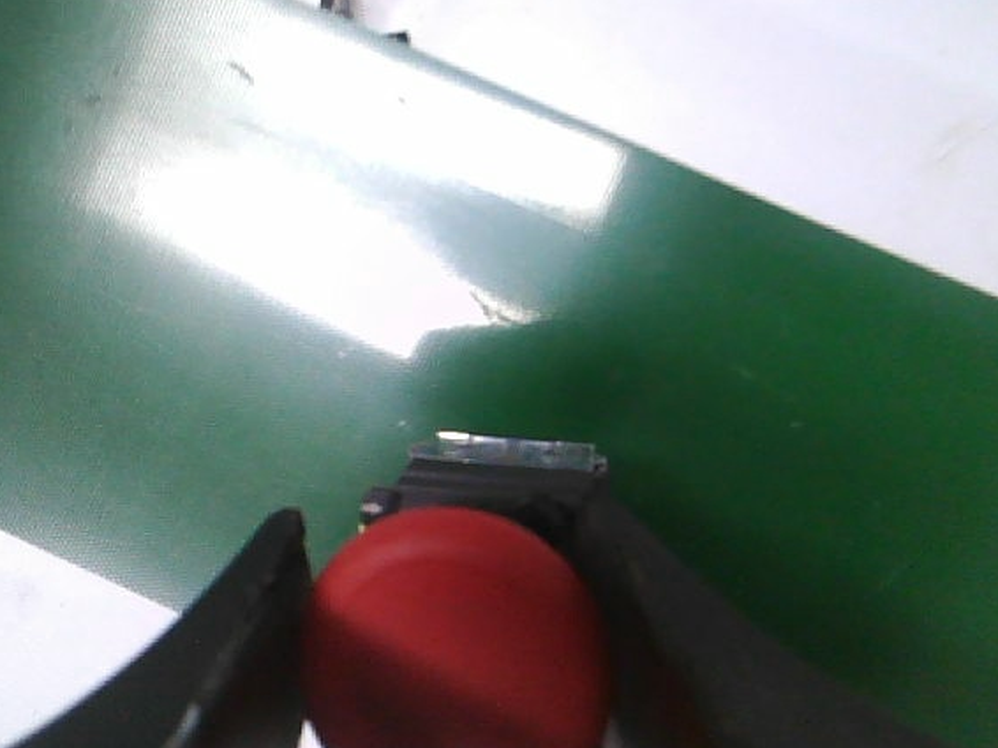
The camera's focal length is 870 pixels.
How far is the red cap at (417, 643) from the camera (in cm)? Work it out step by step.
Real size: about 3.3 cm
Opposite edges: (305, 643), (603, 643)
Size in the image = 603 - 305 = 298 px
Distance from the camera = focal length * real size / size in the image = 870 * 3.3 / 298 = 9.6 cm
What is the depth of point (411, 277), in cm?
21.4
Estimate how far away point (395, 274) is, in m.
0.214
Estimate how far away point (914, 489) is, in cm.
20.4
